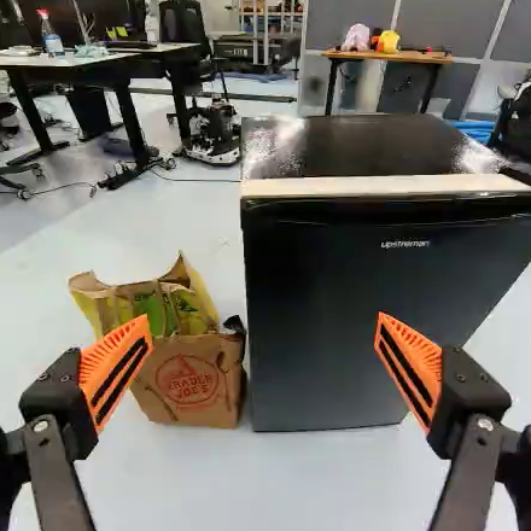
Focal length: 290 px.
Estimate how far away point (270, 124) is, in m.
0.621
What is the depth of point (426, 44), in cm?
249.0
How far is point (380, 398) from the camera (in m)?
0.752
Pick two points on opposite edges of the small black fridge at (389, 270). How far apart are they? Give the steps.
Actual size ≈ 44.7 cm
Edges: (245, 273), (522, 269)
Apparent size = √((522 - 245)² + (273 - 269)²) = 277 px
